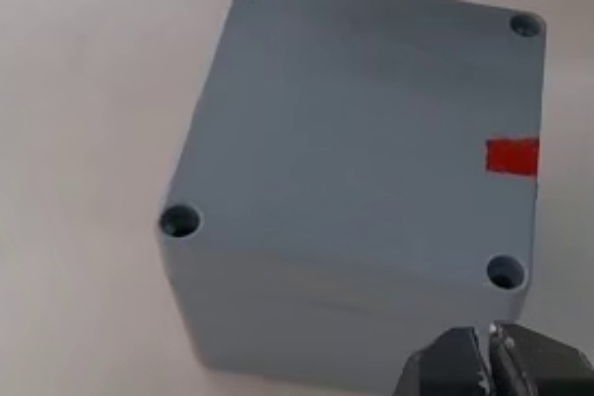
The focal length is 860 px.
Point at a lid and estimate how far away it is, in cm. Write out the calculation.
Location: (360, 125)
Edge pixels: (195, 115), (535, 144)
Size in pixels = √((535 - 195)² + (144 - 115)²) = 341 px
True size ≈ 6.7 cm
Distance = focal length · true size / size in pixels = 860 · 6.7 / 341 = 16.9 cm
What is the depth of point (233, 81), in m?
0.170
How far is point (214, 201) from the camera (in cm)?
15.6
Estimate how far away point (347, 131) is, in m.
0.167
